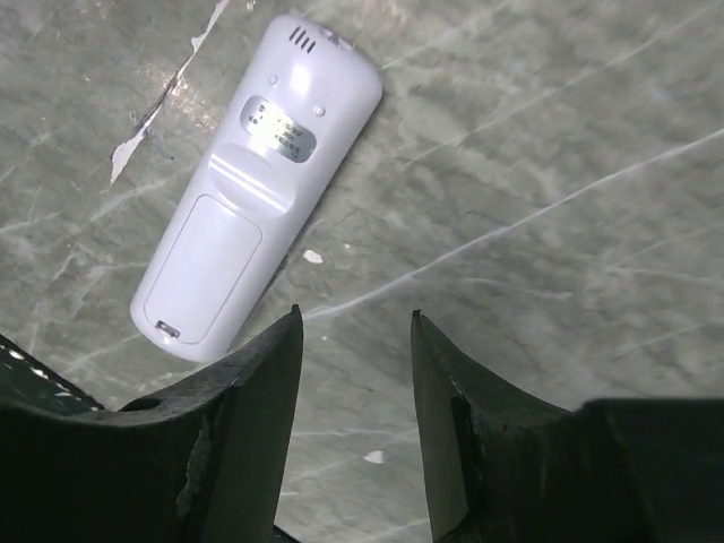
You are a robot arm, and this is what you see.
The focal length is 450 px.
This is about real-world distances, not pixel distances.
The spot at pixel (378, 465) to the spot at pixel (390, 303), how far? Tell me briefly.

It comes to 8.8 cm.

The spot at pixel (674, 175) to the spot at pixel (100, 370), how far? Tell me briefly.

It comes to 26.7 cm.

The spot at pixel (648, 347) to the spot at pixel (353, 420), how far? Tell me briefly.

It comes to 13.7 cm.

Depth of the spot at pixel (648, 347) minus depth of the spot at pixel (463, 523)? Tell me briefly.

By about 12.0 cm.

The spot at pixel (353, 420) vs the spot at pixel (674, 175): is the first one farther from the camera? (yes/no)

yes

